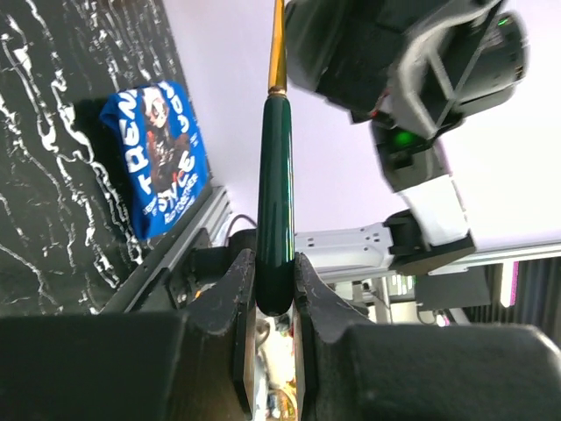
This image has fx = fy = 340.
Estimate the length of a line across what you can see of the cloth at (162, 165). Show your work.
Real size ≈ 20.6 cm
Edge pixels: (139, 89), (178, 219)
Size in pixels = sqrt((178 - 139)^2 + (219 - 89)^2) = 136 px
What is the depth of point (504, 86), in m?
0.27
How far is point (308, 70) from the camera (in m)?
0.19
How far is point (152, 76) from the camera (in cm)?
56.8
